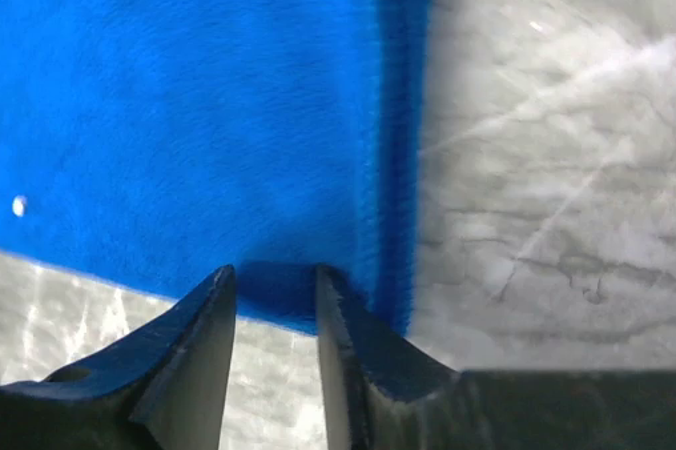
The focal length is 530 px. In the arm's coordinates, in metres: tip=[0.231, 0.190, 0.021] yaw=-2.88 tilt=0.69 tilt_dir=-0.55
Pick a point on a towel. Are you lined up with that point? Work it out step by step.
Towel: pixel (140, 93)
Going straight down, the gripper lands at: (288, 270)
Gap right in the image: about -0.050 m
Gap up in the image: about 0.048 m
Image right, in the arm's axes = (cos(yaw), sin(yaw)) = (cos(-2.88), sin(-2.88)) = (-0.966, -0.259)
Image up, in the arm's axes = (-sin(yaw), cos(yaw)) = (0.259, -0.966)
Move = gap right * image right + gap up * image up = -0.050 * (-0.966, -0.259) + 0.048 * (0.259, -0.966) = (0.061, -0.033) m
Target = tip + move = (0.231, 0.190) + (0.061, -0.033) = (0.292, 0.157) m
Length of the move = sqrt(0.061^2 + (-0.033)^2) = 0.069 m
Lined up (within 0.02 m)? 0.069 >= 0.02, so no
